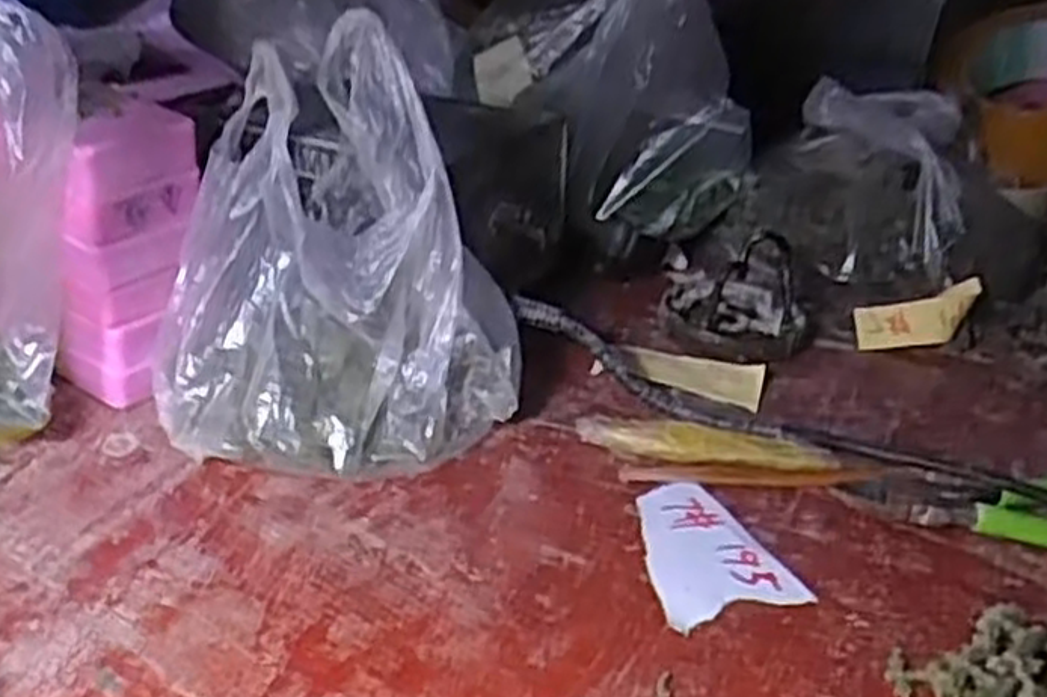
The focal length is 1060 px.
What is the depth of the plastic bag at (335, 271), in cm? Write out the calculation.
Opposite edges: (350, 9), (347, 477)
Actual size: about 17.7 cm
Apparent size = sqrt((350 - 347)^2 + (477 - 9)^2) = 468 px
Depth = focal length * actual size / apparent size = 1060 * 17.7 / 468 = 40.1 cm
